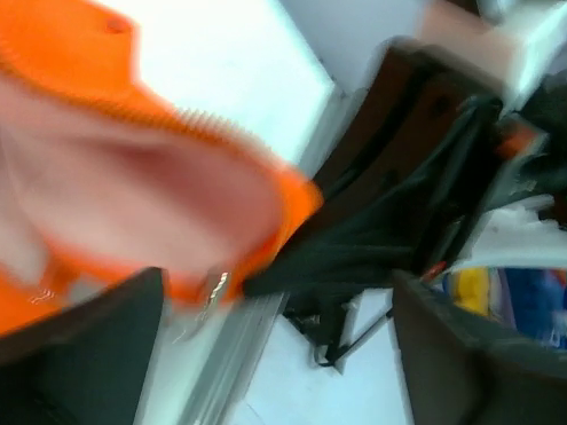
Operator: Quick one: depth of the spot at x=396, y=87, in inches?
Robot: Approx. 7 inches.
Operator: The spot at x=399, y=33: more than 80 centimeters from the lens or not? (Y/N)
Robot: N.
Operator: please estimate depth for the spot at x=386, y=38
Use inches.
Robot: Approx. 24 inches.
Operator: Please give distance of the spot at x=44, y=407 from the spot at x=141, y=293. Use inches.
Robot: Approx. 2 inches.
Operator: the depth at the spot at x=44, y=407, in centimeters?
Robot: Approx. 8 centimeters.
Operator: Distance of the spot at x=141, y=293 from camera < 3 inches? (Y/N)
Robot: N.
